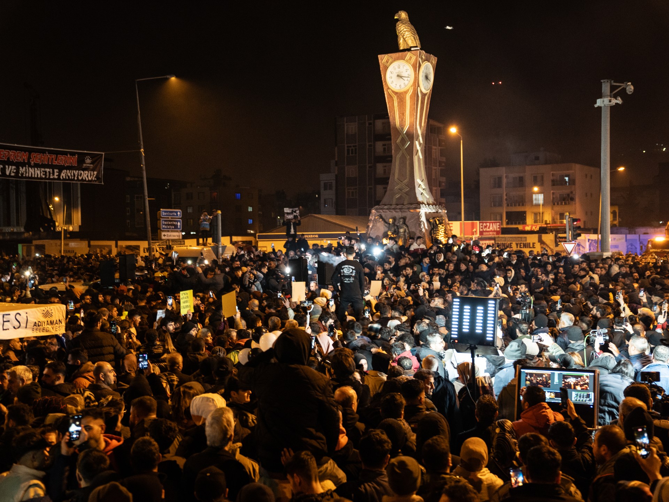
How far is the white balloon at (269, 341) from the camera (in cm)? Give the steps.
Opposite edges: (275, 330), (263, 351)
Physical size ≈ 30.7 cm
Size in the image = sqrt((275 - 263)^2 + (351 - 330)^2) = 24 px
Focal length ≈ 640 px
Depth = focal length * physical size / size in the image = 640 * 30.7 / 24 = 818.7 cm
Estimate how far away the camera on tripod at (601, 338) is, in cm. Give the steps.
Opposite edges: (589, 338), (609, 338)
Physical size ≈ 30.6 cm
Size in the image = 609 - 589 = 20 px
Depth = focal length * physical size / size in the image = 640 * 30.6 / 20 = 979.2 cm
